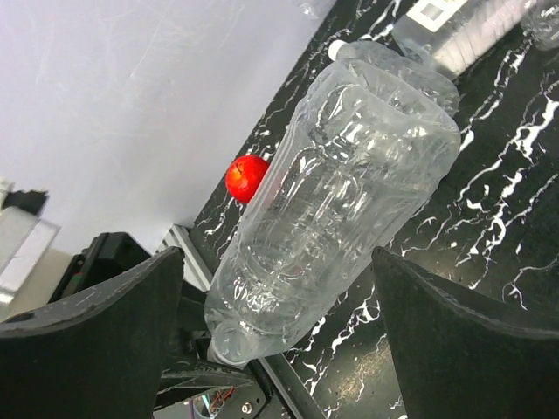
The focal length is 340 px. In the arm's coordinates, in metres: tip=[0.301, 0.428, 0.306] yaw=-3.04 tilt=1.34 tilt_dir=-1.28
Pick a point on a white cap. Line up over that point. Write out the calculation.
White cap: pixel (334, 47)
Going straight down, the gripper lands at: (456, 315)
Offset right in the picture ≈ -0.075 m
Offset up in the picture ≈ 0.376 m
Picture right, in the arm's axes = (cos(yaw), sin(yaw)) = (cos(-3.04), sin(-3.04)) = (-0.995, -0.101)
Picture up, in the arm's axes = (-sin(yaw), cos(yaw)) = (0.101, -0.995)
Move = offset right × picture right + offset up × picture up = -0.075 × (-0.995, -0.101) + 0.376 × (0.101, -0.995) = (0.113, -0.367) m
Goal = tip + move = (0.301, 0.428) + (0.113, -0.367) = (0.414, 0.061) m
Distance to move = √(0.113² + (-0.367)²) = 0.384 m
Lined up already (within 0.02 m)? 0.384 ≥ 0.02, so no
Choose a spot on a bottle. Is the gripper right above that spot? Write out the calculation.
Bottle: pixel (443, 34)
Going straight down, the gripper lands at: (456, 315)
Offset right in the picture ≈ 0.063 m, ignoring height (the point only appears left of the landing spot because of the viewpoint)
Offset up in the picture ≈ 0.280 m
Picture right, in the arm's axes = (cos(yaw), sin(yaw)) = (cos(-3.04), sin(-3.04)) = (-0.995, -0.101)
Picture up, in the arm's axes = (-sin(yaw), cos(yaw)) = (0.101, -0.995)
Move = offset right × picture right + offset up × picture up = 0.063 × (-0.995, -0.101) + 0.280 × (0.101, -0.995) = (-0.034, -0.285) m
Goal = tip + move = (0.301, 0.428) + (-0.034, -0.285) = (0.267, 0.143) m
Distance to move = √((-0.034)² + (-0.285)²) = 0.287 m
Lined up (within 0.02 m)? 0.287 ≥ 0.02, so no
